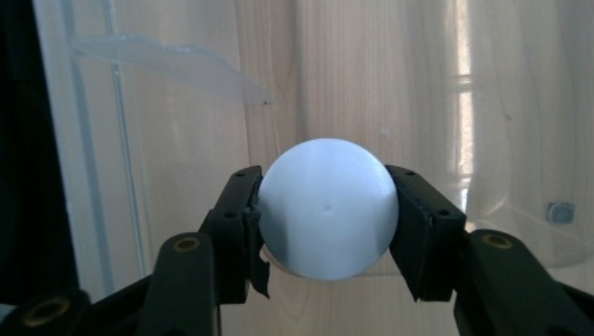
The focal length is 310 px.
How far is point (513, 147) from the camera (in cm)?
14.4
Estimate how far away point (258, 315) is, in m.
0.164
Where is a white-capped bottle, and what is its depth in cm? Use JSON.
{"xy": [327, 216], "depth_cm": 8.1}
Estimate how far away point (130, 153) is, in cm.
15.9
